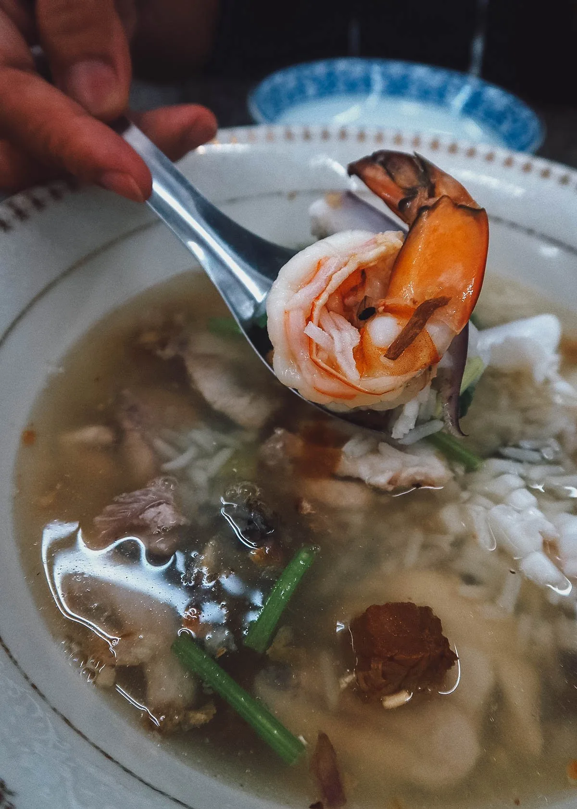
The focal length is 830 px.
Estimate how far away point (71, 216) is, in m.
0.237
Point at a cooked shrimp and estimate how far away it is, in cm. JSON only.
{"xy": [381, 292], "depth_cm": 19.6}
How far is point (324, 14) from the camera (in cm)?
46.7
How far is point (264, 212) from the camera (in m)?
0.275
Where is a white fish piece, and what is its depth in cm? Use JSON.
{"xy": [396, 467], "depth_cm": 21.2}
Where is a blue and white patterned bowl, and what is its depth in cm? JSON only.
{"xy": [396, 101], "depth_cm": 40.0}
